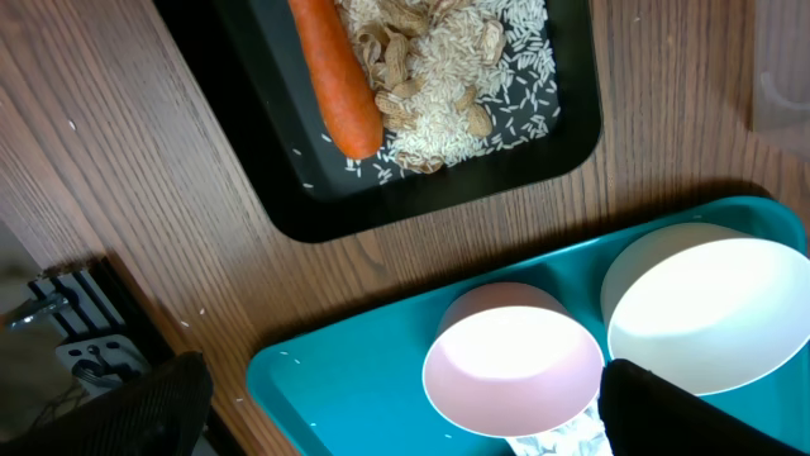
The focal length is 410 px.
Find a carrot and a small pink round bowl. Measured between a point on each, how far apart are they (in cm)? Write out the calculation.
Carrot: pixel (352, 118), depth ≈ 22.1 cm
Small pink round bowl: pixel (513, 366), depth ≈ 32.4 cm
Difference in the image plane ≈ 20.2 cm
Depth difference = 32.4 - 22.1 = 10.3 cm
Total distance = sqrt(difference in the image plane^2 + depth difference^2) = sqrt(20.2^2 + 10.3^2) = 22.7 cm
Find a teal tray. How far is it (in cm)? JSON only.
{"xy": [336, 379], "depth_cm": 34.9}
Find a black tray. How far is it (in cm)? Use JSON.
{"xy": [260, 96], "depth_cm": 24.2}
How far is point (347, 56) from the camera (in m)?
0.21
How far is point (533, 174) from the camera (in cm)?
23.0
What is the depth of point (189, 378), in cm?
8.6
